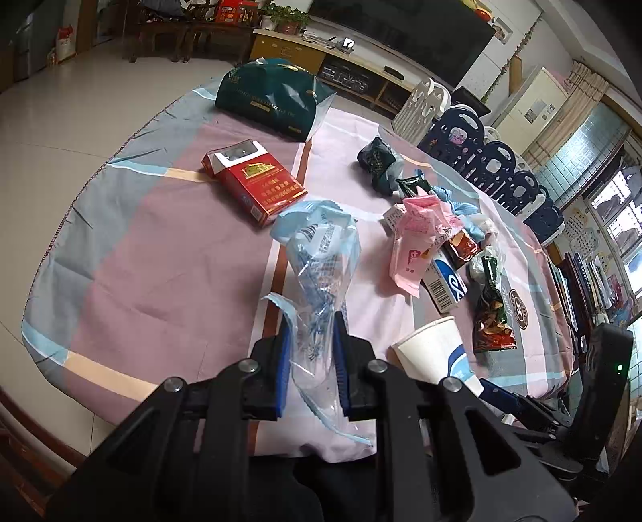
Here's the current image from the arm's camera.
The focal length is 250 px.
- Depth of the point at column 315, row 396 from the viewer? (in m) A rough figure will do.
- About 0.10 metres.
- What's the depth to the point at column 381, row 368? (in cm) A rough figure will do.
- About 7 centimetres.
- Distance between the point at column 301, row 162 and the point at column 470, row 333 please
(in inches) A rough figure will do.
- About 12 inches.
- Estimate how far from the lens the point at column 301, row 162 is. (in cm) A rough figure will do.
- About 29 centimetres.
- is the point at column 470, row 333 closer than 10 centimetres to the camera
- No.
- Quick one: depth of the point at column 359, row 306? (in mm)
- About 212 millimetres.
